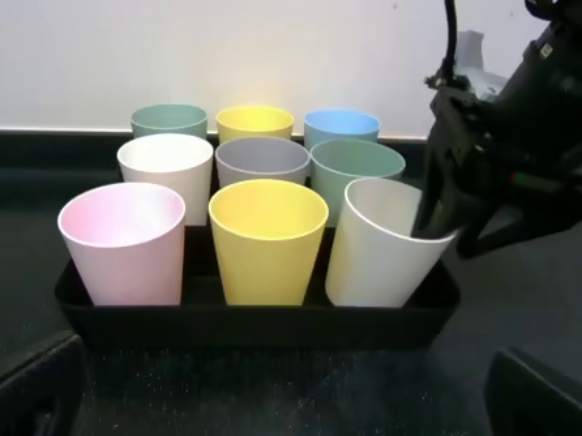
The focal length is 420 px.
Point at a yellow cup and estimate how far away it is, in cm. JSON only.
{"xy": [266, 242], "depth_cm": 24.6}
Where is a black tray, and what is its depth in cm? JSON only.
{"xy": [245, 320], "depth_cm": 27.3}
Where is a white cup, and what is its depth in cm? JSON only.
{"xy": [385, 246], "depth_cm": 25.4}
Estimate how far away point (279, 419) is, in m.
0.246
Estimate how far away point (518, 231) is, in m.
0.232
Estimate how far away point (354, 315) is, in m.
0.272
